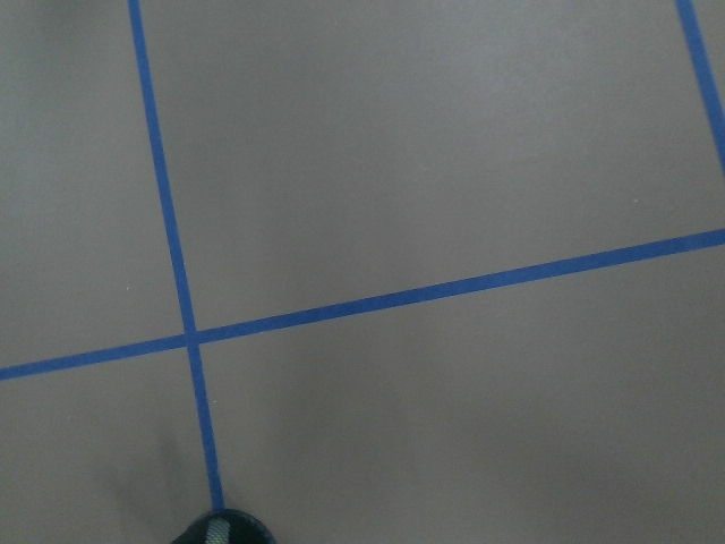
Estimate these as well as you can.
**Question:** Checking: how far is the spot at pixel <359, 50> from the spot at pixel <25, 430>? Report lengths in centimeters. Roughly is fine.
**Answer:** 41 cm or so.

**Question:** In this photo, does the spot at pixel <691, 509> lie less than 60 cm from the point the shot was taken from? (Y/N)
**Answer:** Y

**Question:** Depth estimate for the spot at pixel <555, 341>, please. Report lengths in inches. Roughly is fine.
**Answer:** About 14 in from the camera.

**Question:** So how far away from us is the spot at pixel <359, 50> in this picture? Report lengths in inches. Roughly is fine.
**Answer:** Roughly 15 in from the viewpoint.

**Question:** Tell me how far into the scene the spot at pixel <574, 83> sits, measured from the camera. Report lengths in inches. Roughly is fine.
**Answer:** Around 14 in.

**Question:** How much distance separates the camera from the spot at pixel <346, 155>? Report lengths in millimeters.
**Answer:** 388 mm or so.

